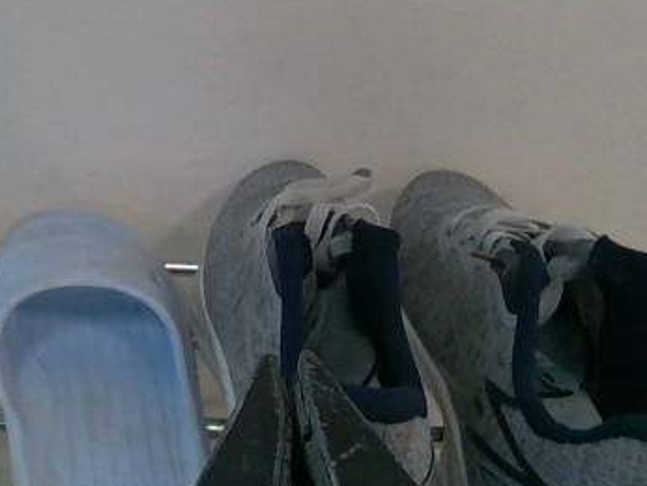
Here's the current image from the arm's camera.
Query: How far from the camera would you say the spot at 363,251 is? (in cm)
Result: 31.9 centimetres.
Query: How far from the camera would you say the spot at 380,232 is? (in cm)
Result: 31.8 centimetres.
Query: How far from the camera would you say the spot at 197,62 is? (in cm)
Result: 41.1 centimetres.
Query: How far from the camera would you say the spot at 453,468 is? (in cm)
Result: 30.6 centimetres.
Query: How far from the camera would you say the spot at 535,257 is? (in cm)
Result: 30.4 centimetres.
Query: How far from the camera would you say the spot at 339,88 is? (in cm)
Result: 43.0 centimetres.
